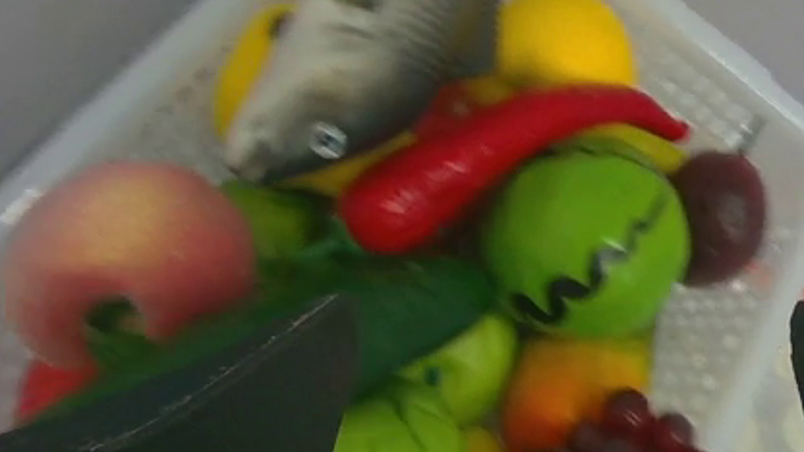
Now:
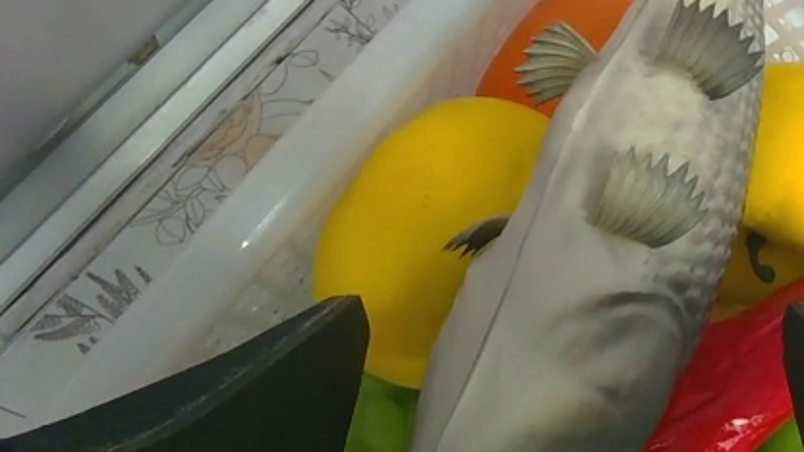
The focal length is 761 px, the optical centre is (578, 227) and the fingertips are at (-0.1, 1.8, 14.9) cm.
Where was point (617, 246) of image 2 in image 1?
[349, 9]
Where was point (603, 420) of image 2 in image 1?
[338, 87]
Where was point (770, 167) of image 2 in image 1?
[519, 35]
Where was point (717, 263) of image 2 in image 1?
[421, 31]
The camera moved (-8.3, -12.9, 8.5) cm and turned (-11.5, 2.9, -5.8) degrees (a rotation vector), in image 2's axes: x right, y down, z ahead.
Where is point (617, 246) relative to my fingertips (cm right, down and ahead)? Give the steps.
Match in image 1: (349, 9)
Lens distortion: small
With the camera's turn undone = (349, 9) rotated by (11.5, -2.9, 5.8) degrees = (318, -202)
Disparity in y = -202 − 246 = -448 px
Pixels from centre = -202 − 227 = -429 px
Depth = (focal length × move down − pixels from centre × move ahead) ÷ disparity = (761 × (-12.9) − (-429) × 8.5) ÷ (-448) = (-9816.9 − (-3646.5)) ÷ (-448) = -6170.4 ÷ (-448) = 13.8 cm
Right of the camera = (x − centre x) × depth ÷ focal length = (617 − 578) × 13.8 ÷ 761 = 0.7 cm
Down from the camera = (y − centre y) × depth ÷ focal length = (246 − 227) × 13.8 ÷ 761 = 0.3 cm
From the fingertips = (right, down, depth) − fingertips = (0.7, 0.3, 13.8) − (-0.1, 1.8, 14.9) = (0.8, -1.5, -1.1) cm
Is that point where the fingertips would close? no
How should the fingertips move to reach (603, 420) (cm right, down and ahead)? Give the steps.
Match in image 1: (338, 87)
Lens distortion: small
With the camera's turn undone = (338, 87) rotated by (11.5, -2.9, 5.8) degrees = (303, -112)
Disparity in y = -112 − 420 = -532 px
Pixels from centre = -112 − 227 = -339 px
Depth = (focal length × move down − pixels from centre × move ahead) ÷ disparity = (761 × (-12.9) − (-339) × 8.5) ÷ (-532) = (-9816.9 − (-2881.5)) ÷ (-532) = -6935.4 ÷ (-532) = 13.0 cm
Right of the camera = (x − centre x) × depth ÷ focal length = (603 − 578) × 13.0 ÷ 761 = 0.4 cm
Down from the camera = (y − centre y) × depth ÷ focal length = (420 − 227) × 13.0 ÷ 761 = 3.3 cm
From the fingertips = (right, down, depth) − fingertips = (0.4, 3.3, 13.0) − (-0.1, 1.8, 14.9) = (0.5, 1.5, -1.9) cm
Is that point where the fingertips would close? yes
